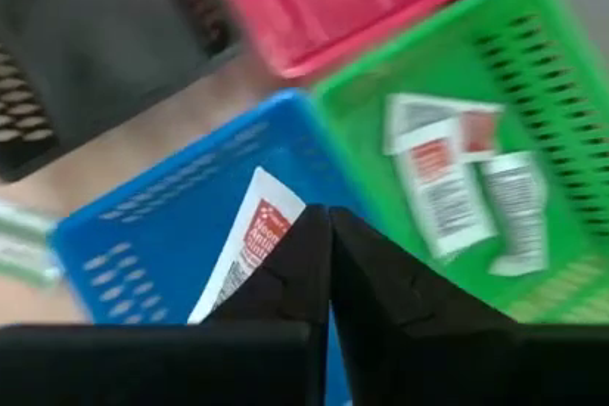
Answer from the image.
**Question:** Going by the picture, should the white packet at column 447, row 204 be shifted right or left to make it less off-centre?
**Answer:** left

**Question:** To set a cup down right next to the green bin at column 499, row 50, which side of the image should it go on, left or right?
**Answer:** right

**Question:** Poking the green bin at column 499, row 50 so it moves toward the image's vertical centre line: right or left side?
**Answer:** right

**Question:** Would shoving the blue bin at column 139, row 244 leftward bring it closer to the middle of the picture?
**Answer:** no

